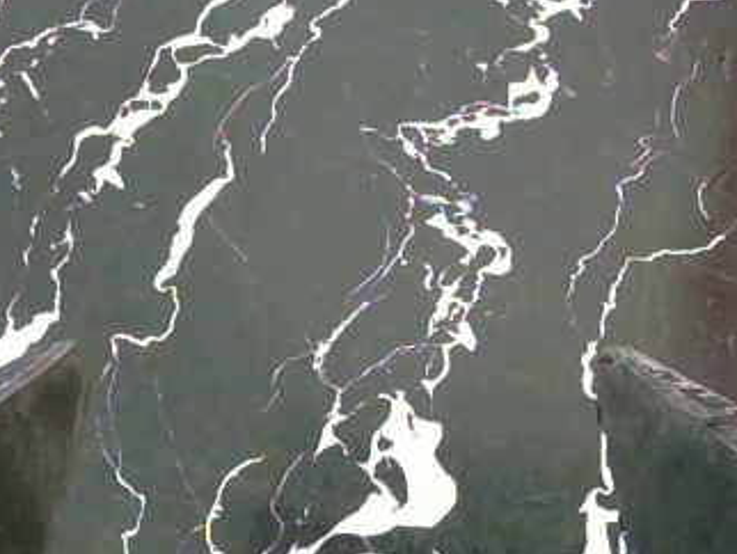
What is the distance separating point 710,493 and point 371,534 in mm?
140

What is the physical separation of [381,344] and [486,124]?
95 mm

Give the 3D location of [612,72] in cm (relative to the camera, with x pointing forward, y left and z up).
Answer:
(32.4, -8.8, 7.4)

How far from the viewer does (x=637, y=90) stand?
31.8cm

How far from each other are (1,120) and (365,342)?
0.548 feet

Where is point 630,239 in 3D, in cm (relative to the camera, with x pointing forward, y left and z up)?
(28.2, -8.2, 1.2)

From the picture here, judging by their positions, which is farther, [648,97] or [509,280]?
[648,97]

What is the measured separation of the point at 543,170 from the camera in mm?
299

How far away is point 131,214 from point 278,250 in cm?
5.3

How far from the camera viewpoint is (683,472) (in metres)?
0.11

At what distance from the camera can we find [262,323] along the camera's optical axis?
0.27 meters

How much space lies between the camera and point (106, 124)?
0.32m

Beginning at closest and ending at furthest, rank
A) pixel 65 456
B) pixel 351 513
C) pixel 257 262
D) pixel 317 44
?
pixel 65 456, pixel 351 513, pixel 257 262, pixel 317 44

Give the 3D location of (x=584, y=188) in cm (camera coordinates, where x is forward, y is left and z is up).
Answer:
(29.4, -7.1, 2.9)

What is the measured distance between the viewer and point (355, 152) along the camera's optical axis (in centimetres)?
30.7

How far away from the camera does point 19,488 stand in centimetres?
12.3

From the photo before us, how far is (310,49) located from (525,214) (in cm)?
11.0

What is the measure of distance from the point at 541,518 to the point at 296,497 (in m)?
0.06

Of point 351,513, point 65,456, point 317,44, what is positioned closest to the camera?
point 65,456

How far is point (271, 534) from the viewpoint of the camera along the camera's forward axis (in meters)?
0.23

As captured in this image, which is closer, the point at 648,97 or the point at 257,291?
the point at 257,291

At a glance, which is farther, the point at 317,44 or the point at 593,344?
the point at 317,44

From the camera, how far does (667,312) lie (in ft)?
0.87
